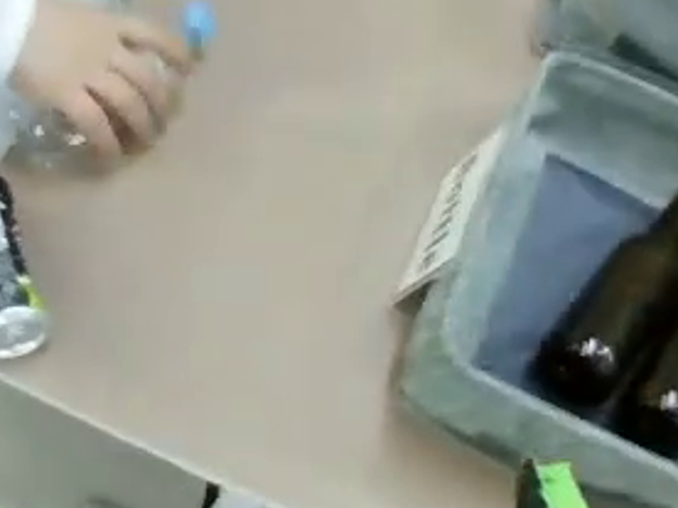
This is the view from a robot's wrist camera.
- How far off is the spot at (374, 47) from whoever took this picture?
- 69.4cm.
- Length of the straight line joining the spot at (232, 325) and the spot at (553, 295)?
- 21.7cm.
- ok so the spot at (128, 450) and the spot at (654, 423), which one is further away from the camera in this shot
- The spot at (128, 450).
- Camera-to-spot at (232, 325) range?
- 55.1cm.
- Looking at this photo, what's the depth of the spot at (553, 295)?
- 59.4cm.
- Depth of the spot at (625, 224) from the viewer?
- 63.6cm.
